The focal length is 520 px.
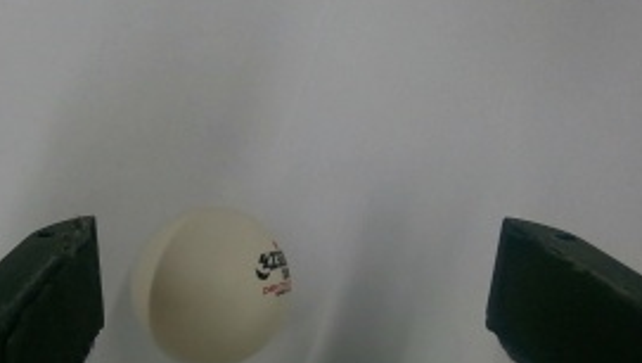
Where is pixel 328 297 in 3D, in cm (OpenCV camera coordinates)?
(0.2, 3.4, 15.1)

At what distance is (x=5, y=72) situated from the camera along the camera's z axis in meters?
0.180

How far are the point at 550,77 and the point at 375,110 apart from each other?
5.3cm

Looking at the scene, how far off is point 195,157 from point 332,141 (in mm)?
45

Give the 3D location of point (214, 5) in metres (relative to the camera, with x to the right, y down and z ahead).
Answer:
(-0.038, -0.062, 0.183)

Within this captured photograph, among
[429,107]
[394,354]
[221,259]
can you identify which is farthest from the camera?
[429,107]

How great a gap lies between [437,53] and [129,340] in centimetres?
13.2

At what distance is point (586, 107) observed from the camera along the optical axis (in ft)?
0.541

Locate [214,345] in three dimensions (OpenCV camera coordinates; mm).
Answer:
(-26, 39, 119)

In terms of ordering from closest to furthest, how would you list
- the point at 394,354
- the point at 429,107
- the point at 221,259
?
the point at 221,259, the point at 394,354, the point at 429,107

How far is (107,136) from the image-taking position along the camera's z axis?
17.0 cm

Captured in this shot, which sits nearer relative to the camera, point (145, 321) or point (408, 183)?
point (145, 321)

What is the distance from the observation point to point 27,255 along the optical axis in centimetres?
7.7

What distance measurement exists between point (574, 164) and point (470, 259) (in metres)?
0.041

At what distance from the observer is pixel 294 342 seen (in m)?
0.148

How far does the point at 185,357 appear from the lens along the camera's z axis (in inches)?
4.82

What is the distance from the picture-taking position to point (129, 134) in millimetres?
170

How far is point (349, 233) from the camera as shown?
15.7cm

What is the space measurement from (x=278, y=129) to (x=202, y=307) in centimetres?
7.1

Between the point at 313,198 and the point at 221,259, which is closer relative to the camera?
the point at 221,259

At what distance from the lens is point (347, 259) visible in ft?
0.506

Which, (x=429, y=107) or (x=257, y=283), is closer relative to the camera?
(x=257, y=283)

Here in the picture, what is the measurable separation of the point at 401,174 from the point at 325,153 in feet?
0.079
